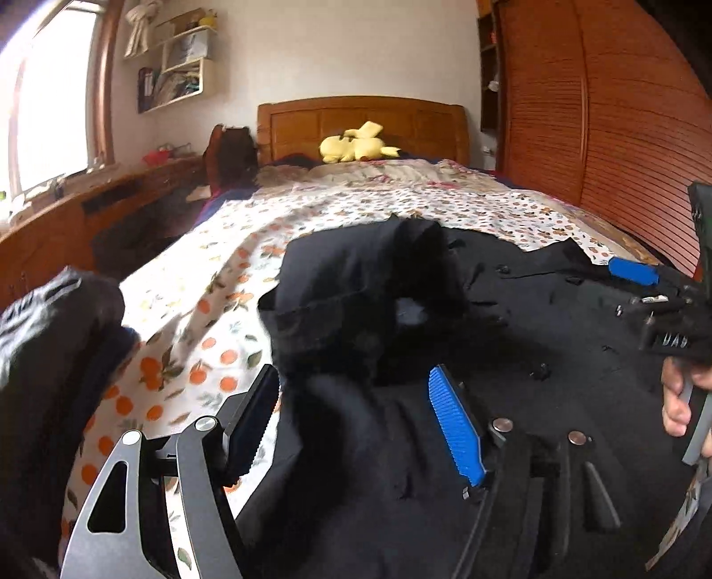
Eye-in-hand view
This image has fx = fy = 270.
<question>Which is nearer to the camera, would you say: the spot at <347, 512> or the folded sleeve near <356, 289>?</question>
<answer>spot at <347, 512></answer>
<question>Between the spot at <224, 192> and the spot at <414, 203>, what's closest to the camera?</question>
<answer>spot at <414, 203></answer>
<question>How much more remote from the camera is the spot at <158, 167> than the spot at <502, 201>, in cm? Number only.</question>
<answer>20.6</answer>
